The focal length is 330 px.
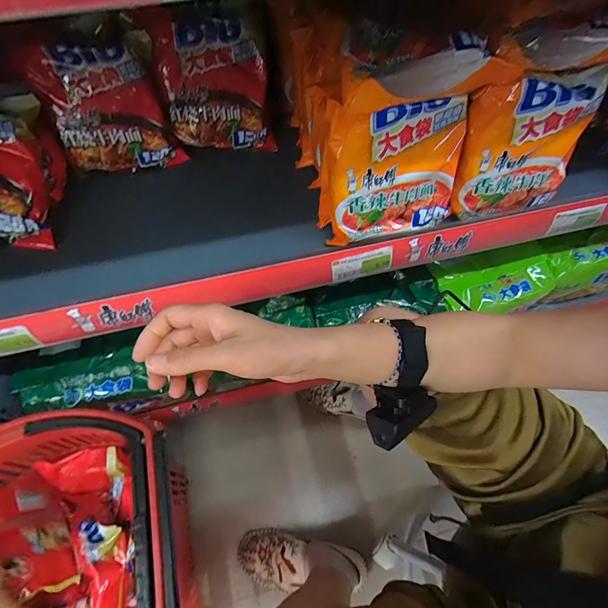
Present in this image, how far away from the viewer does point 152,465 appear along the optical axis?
41.8 centimetres

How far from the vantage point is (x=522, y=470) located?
0.361 metres

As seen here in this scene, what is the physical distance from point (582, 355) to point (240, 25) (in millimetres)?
495

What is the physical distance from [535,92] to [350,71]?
192mm

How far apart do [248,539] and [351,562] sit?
20.0 cm

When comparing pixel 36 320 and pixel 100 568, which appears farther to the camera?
pixel 100 568

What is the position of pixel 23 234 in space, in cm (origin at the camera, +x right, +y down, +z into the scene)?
(-32.6, -8.1, 38.5)

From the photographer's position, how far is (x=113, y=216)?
55.9 centimetres

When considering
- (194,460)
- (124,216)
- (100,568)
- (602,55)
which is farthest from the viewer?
(194,460)

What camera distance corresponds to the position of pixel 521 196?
0.394m

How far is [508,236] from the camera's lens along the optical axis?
0.448 metres

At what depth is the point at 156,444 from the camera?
432 millimetres

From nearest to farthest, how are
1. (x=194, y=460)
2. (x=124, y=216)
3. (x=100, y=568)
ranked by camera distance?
1. (x=100, y=568)
2. (x=124, y=216)
3. (x=194, y=460)

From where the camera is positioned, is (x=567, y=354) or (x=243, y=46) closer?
(x=567, y=354)

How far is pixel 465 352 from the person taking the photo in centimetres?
29.4

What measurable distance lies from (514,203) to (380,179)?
0.185m

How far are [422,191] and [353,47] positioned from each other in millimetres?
156

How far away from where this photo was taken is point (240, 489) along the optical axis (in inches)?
27.52

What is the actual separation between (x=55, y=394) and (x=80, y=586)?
0.299m

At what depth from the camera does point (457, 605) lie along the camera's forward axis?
1.205ft

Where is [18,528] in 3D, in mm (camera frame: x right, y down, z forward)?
(-241, 190, 280)

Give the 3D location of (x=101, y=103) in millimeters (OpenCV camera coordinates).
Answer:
(-243, -241, 397)

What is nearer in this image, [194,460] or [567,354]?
[567,354]
